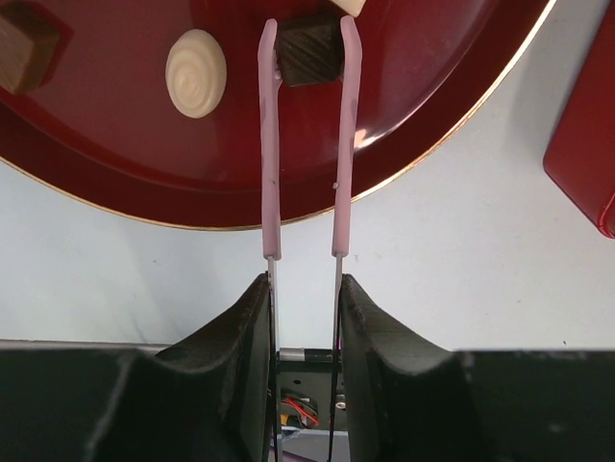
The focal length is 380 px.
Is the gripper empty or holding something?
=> Holding a dark brown block
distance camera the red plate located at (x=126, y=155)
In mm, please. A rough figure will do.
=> 211 millimeters
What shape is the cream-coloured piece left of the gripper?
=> Oval, nearly round
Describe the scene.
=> A gripper with pink-coated fingers reaches over a shiny dark red plate with a gold rim and grasps a dark brown block. Other small pieces, including a brown block and a cream oval one, sit on the plate. The plate rests on a white surface, with a red object off to the right.
